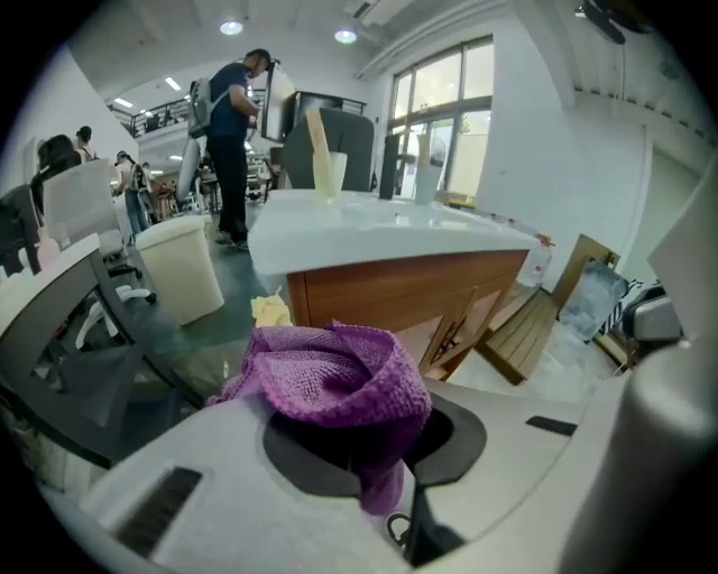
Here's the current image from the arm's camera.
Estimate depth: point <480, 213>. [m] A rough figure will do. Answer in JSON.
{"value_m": 2.31}
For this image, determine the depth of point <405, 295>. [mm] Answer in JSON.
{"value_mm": 183}
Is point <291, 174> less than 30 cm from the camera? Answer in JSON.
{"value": false}
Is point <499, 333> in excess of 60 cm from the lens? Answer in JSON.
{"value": true}
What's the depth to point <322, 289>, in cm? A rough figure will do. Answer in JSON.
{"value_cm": 13}
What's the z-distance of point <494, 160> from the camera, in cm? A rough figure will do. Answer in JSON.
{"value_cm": 185}
